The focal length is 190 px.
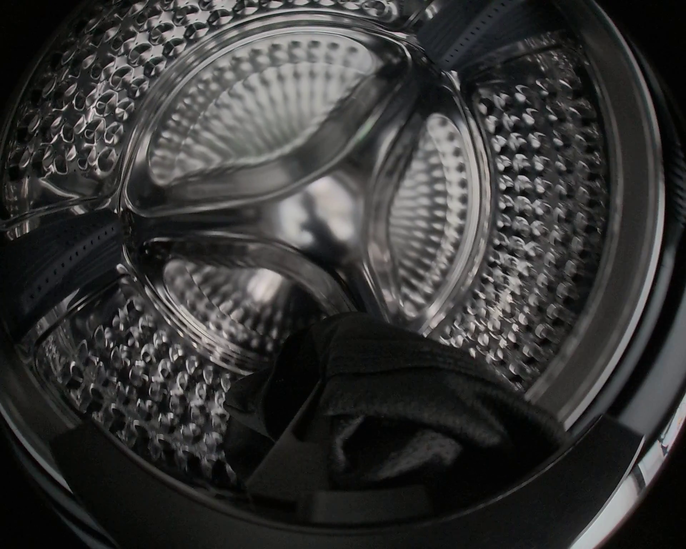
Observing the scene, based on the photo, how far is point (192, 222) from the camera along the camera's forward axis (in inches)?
6.38

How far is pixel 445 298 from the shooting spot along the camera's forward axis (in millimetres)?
270

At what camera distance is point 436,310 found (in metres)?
0.28

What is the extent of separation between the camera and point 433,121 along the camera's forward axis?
184 millimetres

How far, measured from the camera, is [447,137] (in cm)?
19.7

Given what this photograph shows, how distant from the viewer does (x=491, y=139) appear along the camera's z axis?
0.17m

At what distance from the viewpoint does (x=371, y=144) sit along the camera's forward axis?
0.544 ft

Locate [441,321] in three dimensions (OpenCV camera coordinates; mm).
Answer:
(158, 76, 271)

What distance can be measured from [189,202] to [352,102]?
19.7cm

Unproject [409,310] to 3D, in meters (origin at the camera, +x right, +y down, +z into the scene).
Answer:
(0.104, 0.056, 0.275)

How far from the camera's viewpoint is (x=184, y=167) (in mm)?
141

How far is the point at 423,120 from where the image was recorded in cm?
17.9

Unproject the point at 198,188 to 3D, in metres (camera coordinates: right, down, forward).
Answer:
(-0.147, -0.088, 0.150)
